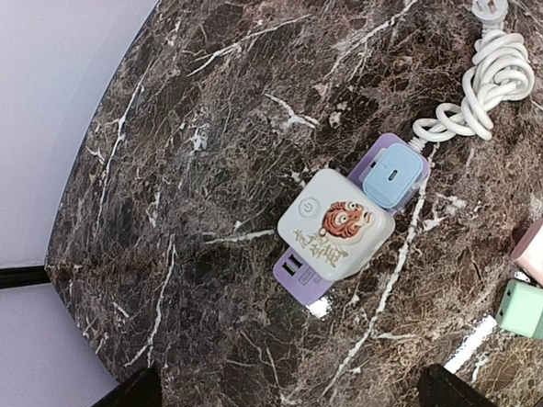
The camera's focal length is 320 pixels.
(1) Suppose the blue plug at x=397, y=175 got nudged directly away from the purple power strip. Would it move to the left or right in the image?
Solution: right
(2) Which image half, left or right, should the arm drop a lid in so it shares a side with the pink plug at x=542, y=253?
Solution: right
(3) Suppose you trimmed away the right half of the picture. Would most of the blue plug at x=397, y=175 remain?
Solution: no
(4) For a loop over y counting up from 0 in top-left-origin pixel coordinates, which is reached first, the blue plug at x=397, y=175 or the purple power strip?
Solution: the blue plug
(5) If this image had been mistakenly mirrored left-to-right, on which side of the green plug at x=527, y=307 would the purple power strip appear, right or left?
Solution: right
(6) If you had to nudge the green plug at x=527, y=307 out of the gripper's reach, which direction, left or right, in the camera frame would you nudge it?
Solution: right
